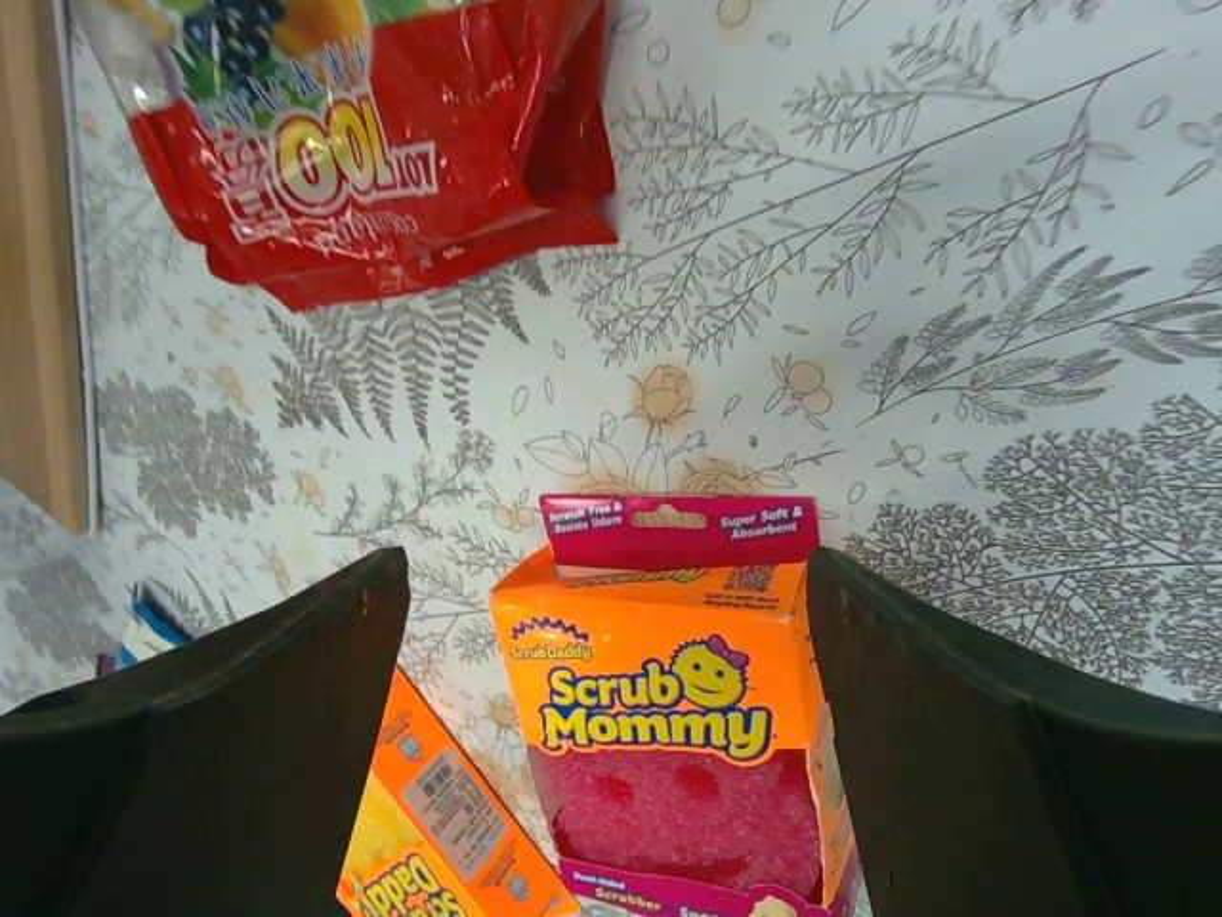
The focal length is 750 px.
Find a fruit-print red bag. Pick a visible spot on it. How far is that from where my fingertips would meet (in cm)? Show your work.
Where the fingertips would meet: at (604, 563), depth ≈ 14.9 cm
Fruit-print red bag: at (350, 151), depth ≈ 20.3 cm
Ahead = object depth - fingertip depth = 20.3 - 14.9 = 5.4 cm
Right of the fingertips ≈ -7.0 cm
Down from the fingertips ≈ -10.5 cm
Total distance = sqrt(ahead^2 + right^2 + down^2) = sqrt(5.4^2 + (-7.0)^2 + (-10.5)^2) = 13.7 cm
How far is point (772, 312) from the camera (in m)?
0.21
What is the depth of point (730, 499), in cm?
23.9
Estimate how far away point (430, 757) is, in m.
0.34
